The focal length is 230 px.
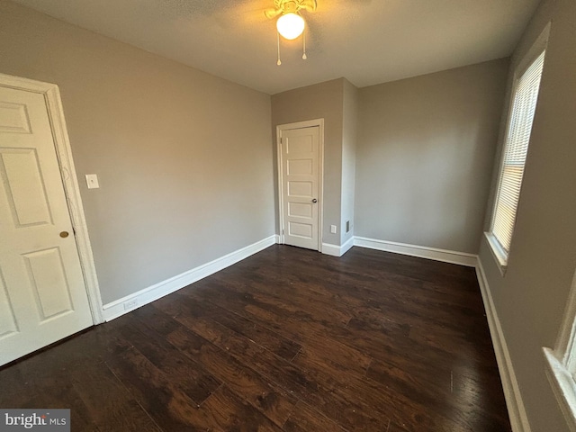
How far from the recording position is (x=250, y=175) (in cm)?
355

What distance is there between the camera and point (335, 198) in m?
3.41

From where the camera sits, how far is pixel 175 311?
2.29 meters

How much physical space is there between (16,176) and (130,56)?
140 centimetres

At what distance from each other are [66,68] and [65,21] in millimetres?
354

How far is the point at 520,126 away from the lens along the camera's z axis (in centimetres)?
198

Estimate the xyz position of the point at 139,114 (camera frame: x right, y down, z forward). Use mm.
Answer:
(-1450, -992, 2211)

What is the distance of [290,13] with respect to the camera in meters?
1.52

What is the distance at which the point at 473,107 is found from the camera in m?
2.77

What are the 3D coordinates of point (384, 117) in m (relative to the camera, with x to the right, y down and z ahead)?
(1.45, -1.47, 3.37)

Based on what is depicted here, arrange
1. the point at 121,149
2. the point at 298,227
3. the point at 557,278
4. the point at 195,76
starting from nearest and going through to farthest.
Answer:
the point at 557,278 → the point at 121,149 → the point at 195,76 → the point at 298,227

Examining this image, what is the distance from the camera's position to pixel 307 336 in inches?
75.2

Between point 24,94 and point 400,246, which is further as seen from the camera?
point 400,246

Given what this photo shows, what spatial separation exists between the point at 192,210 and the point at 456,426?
288 cm

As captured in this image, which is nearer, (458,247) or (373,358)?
(373,358)

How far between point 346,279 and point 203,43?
2946mm

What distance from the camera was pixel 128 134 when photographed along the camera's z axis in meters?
2.15

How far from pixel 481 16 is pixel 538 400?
260 cm

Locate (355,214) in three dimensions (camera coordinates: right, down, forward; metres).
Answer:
(1.17, -0.02, 3.88)

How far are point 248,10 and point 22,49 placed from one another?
1.62 m

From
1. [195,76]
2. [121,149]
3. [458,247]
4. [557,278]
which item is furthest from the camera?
[458,247]

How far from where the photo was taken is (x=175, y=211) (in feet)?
8.61
